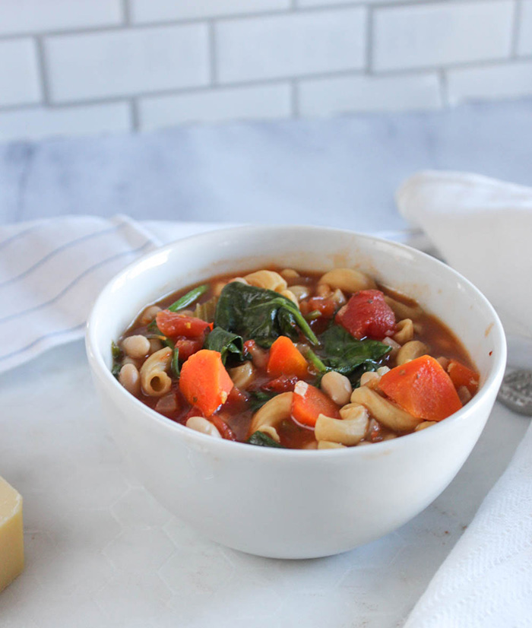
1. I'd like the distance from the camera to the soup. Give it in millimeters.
447 mm.
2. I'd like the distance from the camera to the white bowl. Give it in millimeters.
372 mm.
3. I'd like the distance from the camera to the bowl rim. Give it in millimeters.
368 mm.
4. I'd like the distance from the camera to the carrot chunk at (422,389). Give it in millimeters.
420 mm.
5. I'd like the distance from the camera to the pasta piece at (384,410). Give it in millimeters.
420 mm.
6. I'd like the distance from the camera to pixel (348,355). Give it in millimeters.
455 mm.
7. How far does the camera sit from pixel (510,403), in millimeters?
486 mm.
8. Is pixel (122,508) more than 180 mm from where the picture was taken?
Yes.
